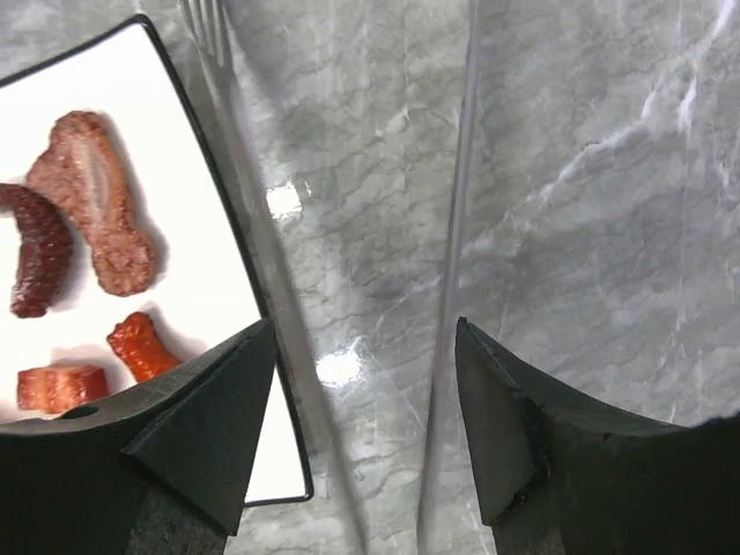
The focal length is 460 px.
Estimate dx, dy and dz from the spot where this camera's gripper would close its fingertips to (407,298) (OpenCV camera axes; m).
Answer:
(0.019, -0.007, 0.063)

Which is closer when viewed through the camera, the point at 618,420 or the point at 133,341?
the point at 618,420

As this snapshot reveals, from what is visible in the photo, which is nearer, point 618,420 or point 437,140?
point 618,420

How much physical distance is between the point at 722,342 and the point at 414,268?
0.473ft

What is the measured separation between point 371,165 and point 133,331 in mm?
130

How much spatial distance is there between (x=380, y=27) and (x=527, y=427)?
17.9cm

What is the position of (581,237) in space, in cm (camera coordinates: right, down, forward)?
(9.0, -1.7, 20.2)

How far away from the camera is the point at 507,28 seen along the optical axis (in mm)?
190

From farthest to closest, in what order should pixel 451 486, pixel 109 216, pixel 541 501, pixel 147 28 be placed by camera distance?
pixel 451 486 > pixel 109 216 > pixel 147 28 > pixel 541 501

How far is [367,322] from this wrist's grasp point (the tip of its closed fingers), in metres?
0.067

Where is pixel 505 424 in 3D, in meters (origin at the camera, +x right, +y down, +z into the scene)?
(0.024, 0.028, 0.086)

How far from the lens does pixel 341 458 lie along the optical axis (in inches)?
8.99

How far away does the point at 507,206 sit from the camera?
0.202 m

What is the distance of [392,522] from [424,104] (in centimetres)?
20.5

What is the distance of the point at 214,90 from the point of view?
0.203 meters

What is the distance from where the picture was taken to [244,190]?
210 mm

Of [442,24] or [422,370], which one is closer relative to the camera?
[442,24]

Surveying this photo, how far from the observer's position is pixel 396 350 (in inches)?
8.54

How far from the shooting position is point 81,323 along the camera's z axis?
21.6 centimetres

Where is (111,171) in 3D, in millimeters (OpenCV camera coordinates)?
(-114, -44, 193)

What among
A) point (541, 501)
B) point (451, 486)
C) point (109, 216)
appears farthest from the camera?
point (451, 486)

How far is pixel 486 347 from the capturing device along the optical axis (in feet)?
0.380

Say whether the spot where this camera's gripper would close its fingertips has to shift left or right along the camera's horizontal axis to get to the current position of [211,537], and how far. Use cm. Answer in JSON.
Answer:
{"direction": "left", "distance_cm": 3.0}

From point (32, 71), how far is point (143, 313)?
112 millimetres

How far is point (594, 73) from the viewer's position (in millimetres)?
191

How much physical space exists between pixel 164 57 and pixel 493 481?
7.40 inches

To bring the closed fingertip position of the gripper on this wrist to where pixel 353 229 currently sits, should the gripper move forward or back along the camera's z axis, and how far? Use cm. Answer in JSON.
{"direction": "forward", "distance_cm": 6.0}
